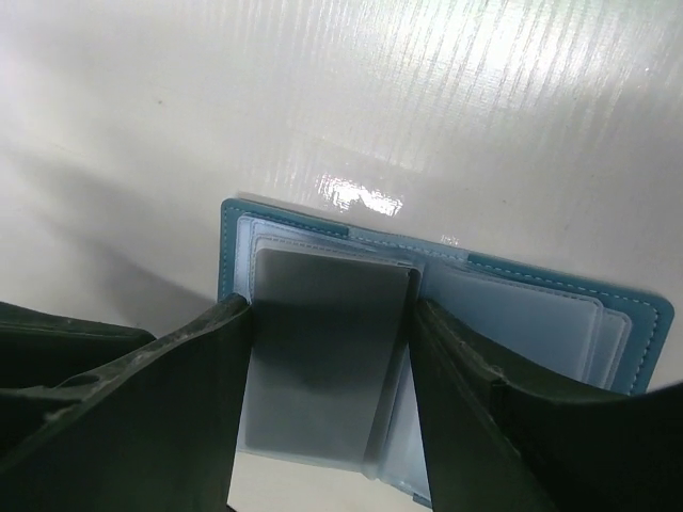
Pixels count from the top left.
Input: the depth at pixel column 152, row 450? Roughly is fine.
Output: Maybe 0.07 m.
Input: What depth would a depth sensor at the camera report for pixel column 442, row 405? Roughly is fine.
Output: I'd say 0.10 m.
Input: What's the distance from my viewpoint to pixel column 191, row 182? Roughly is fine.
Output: The camera is 0.18 m from pixel column 191, row 182.
